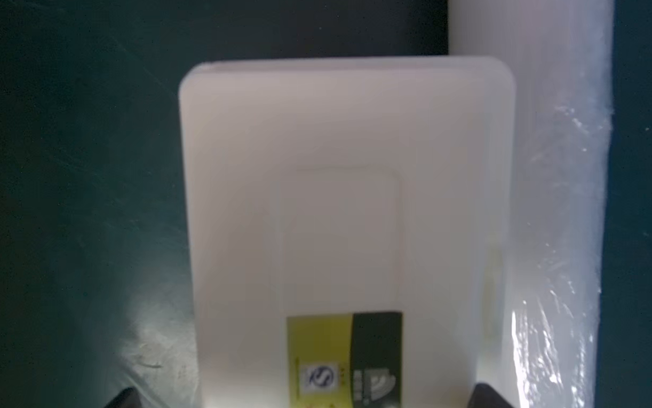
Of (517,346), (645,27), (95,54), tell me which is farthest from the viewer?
(645,27)

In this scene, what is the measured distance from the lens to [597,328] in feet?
0.66

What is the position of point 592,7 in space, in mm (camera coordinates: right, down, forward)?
(88, -61, 129)

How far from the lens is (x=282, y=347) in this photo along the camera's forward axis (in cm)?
9.2

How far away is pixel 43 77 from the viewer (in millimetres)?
158

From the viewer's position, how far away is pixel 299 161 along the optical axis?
0.289 ft

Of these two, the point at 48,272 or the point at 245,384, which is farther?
the point at 48,272

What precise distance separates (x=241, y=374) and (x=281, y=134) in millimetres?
59

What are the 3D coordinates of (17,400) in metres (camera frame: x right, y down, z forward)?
(-0.162, 0.096, 0.171)

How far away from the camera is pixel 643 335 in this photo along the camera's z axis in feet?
0.67

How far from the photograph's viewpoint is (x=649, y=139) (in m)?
0.20

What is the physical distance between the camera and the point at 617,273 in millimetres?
200

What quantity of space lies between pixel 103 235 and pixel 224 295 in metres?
0.12

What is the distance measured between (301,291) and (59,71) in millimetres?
158

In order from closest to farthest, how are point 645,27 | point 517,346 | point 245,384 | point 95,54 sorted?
point 245,384
point 517,346
point 95,54
point 645,27

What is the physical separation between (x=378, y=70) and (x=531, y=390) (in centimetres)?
12.8

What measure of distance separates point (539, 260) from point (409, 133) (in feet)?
0.27

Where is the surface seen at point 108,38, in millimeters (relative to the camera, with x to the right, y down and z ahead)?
(-103, -72, 161)

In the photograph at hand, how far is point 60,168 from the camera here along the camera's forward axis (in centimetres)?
16.4

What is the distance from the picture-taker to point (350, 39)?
17.4 centimetres

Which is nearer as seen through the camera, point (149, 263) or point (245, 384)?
point (245, 384)

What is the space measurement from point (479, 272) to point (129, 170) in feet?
0.51
